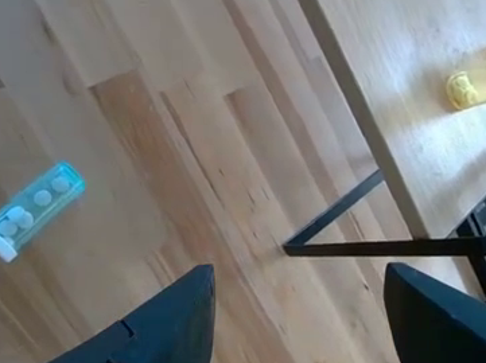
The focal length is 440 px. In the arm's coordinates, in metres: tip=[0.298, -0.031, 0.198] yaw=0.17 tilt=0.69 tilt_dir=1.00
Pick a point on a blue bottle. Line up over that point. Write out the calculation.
Blue bottle: pixel (30, 213)
Going straight down, the gripper lands at: (128, 268)
Offset right in the image ≈ -0.061 m
Offset up in the image ≈ 0.033 m
Image right, in the arm's axes = (cos(yaw), sin(yaw)) = (cos(0.17), sin(0.17)) = (0.986, 0.169)
Image up, in the arm's axes = (-sin(yaw), cos(yaw)) = (-0.169, 0.986)
Move = offset right · image right + offset up · image up = -0.061 · (0.986, 0.169) + 0.033 · (-0.169, 0.986) = (-0.066, 0.022) m
Target = tip + move = (0.298, -0.031) + (-0.066, 0.022) = (0.232, -0.009) m
Distance to move = √((-0.066)² + 0.022²) = 0.070 m
Already lined up (within 0.02 m)? 0.070 ≥ 0.02, so no
